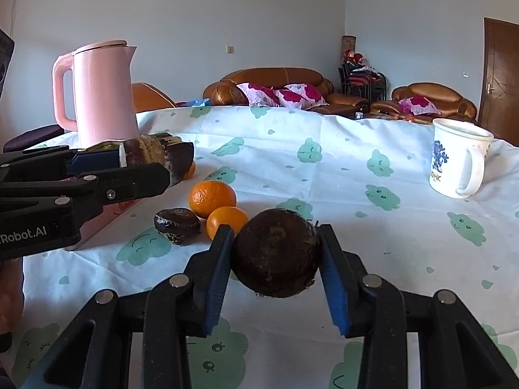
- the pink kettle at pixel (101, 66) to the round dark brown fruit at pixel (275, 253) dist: 48 cm.
